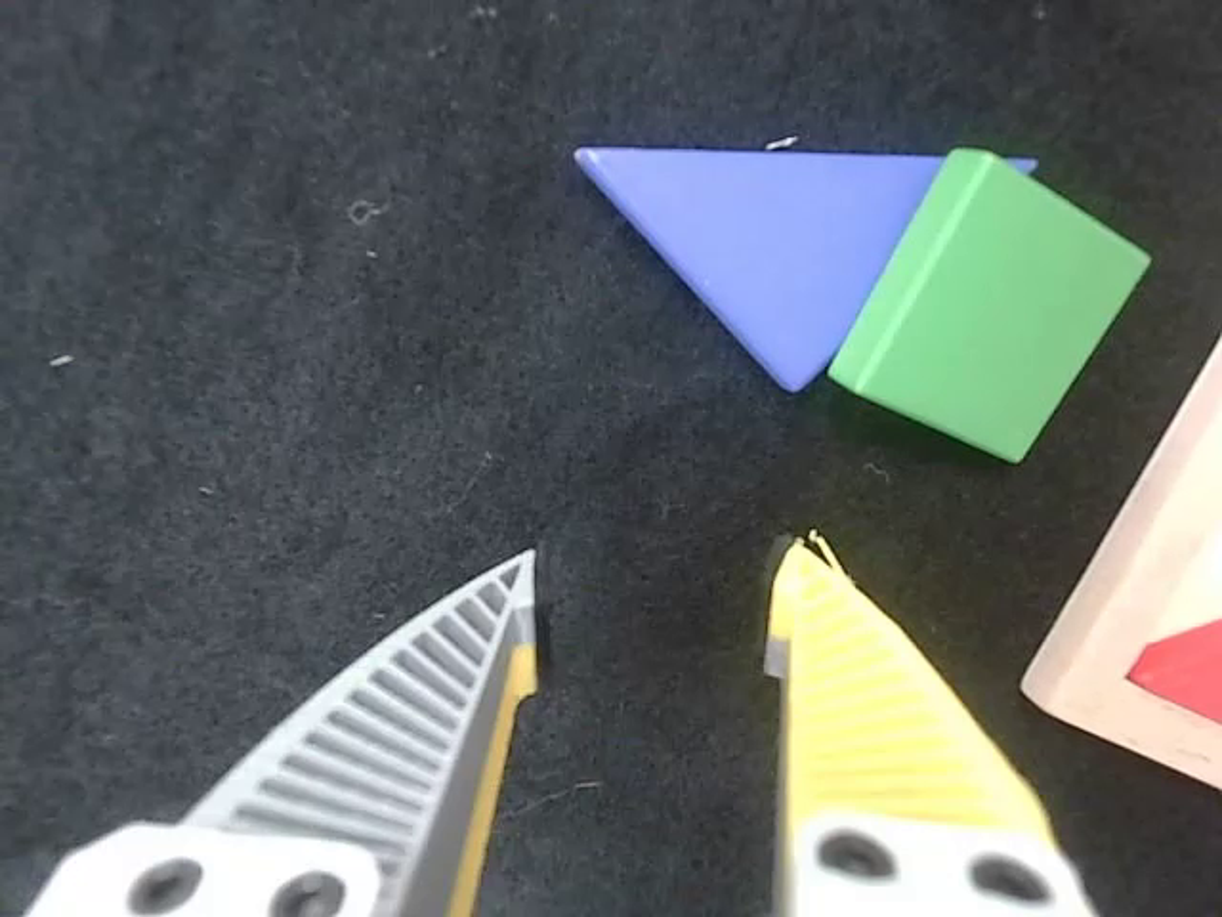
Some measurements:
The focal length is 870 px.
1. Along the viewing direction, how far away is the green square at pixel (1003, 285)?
around 121 millimetres
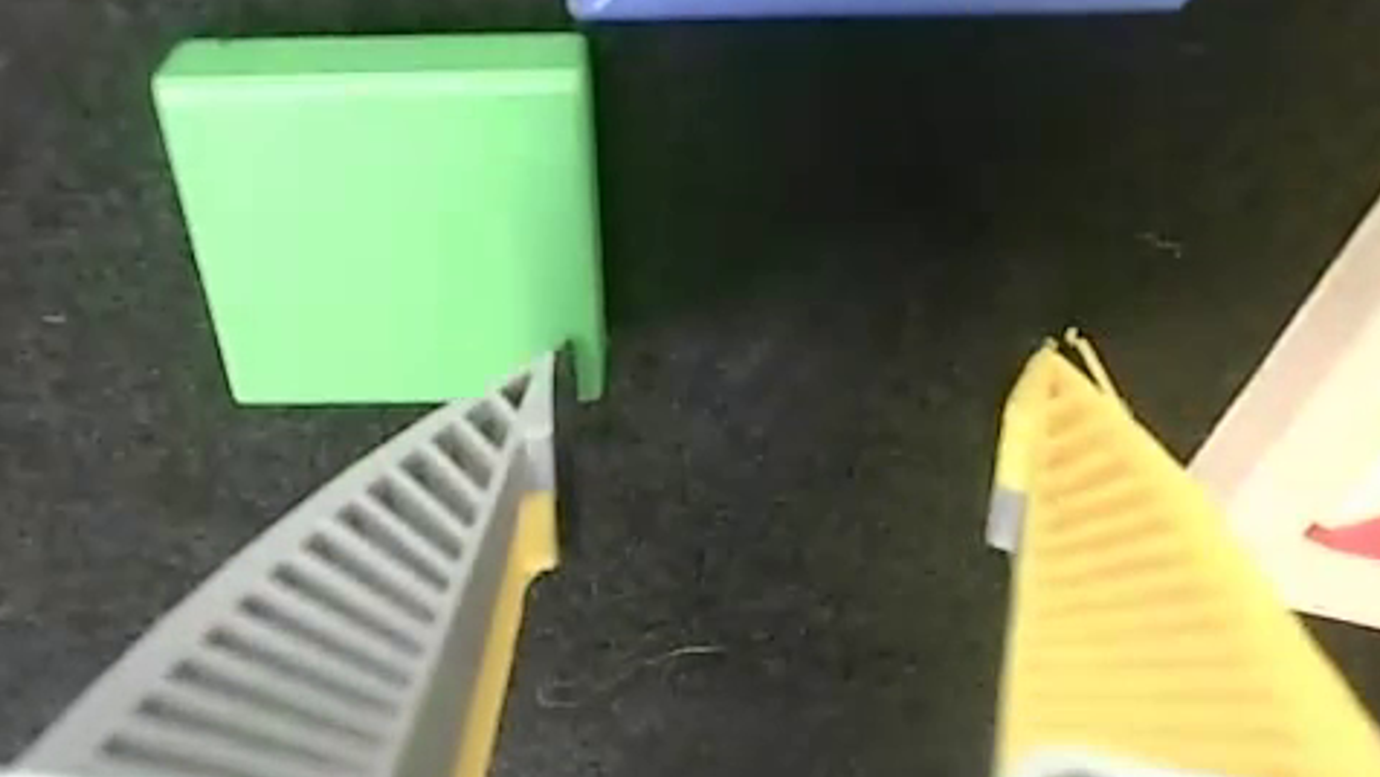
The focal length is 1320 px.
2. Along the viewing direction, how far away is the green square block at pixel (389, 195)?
around 111 millimetres
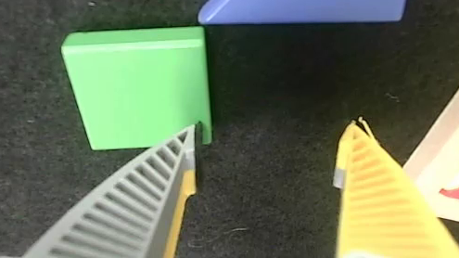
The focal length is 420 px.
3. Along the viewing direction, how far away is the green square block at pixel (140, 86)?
around 110 millimetres
